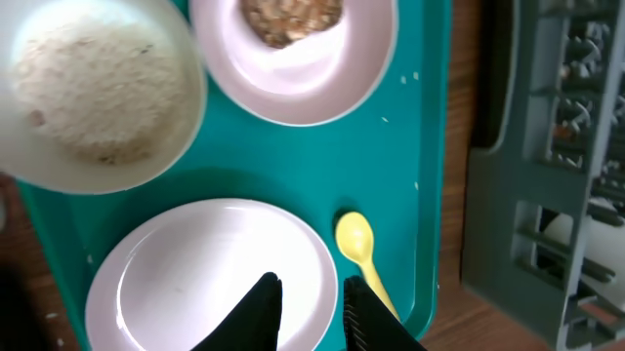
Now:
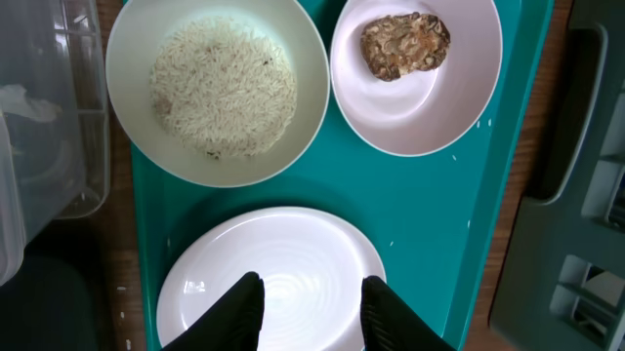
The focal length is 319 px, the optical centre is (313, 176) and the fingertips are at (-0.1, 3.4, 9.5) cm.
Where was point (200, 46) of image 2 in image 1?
[62, 45]
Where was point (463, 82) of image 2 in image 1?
[367, 35]
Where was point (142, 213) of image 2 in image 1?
[45, 233]
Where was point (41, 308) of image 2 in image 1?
out of view
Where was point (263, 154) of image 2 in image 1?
[160, 149]
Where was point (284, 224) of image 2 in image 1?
[208, 219]
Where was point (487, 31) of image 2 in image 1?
out of view
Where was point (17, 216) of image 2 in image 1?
out of view
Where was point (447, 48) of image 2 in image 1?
[342, 0]
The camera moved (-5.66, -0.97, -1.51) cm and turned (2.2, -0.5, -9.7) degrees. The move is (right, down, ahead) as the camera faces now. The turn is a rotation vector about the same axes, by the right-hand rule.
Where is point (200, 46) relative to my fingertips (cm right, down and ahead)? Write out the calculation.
In image 1: (62, 45)
Lens distortion: small
With the camera's turn undone = (62, 45) rotated by (-2.2, 0.5, 9.7) degrees = (95, 21)
Parallax in x = 95 - 200 = -105 px
Pixels from centre = 95 - 313 = -218 px
Depth = (focal length * move right - pixels from centre * move ahead) / parallax = (319 * (-5.66) - (-218) * (-1.51)) / (-105) = (-1805.54 - 329.18) / (-105) = -2134.72 / (-105) = 20.3 cm
Right of the camera = (x - centre x) * depth / focal length = (200 - 313) * 20.3 / 319 = -7.2 cm
Down from the camera = (y - centre y) * depth / focal length = (46 - 176) * 20.3 / 319 = -8.3 cm
From the fingertips = (right, down, depth) - fingertips = (-7.2, -8.3, 20.3) - (-0.1, 3.4, 9.5) = (-7.1, -11.7, 10.8) cm
Between the fingers? no
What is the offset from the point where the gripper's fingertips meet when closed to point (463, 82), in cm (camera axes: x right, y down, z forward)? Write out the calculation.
In image 1: (367, 35)
Lens distortion: small
With the camera's turn undone = (367, 35) rotated by (-2.2, 0.5, 9.7) degrees = (391, 60)
Parallax in x = 391 - 463 = -72 px
Pixels from centre = 391 - 313 = 78 px
Depth = (focal length * move right - pixels from centre * move ahead) / parallax = (319 * (-5.66) - 78 * (-1.51)) / (-72) = (-1805.54 - (-117.78)) / (-72) = -1687.76 / (-72) = 23.4 cm
Right of the camera ~ 11.2 cm
Down from the camera ~ -7.0 cm
From the fingertips = (right, down, depth) - fingertips = (11.2, -7.0, 23.4) - (-0.1, 3.4, 9.5) = (11.3, -10.4, 13.9) cm
Between the fingers? no
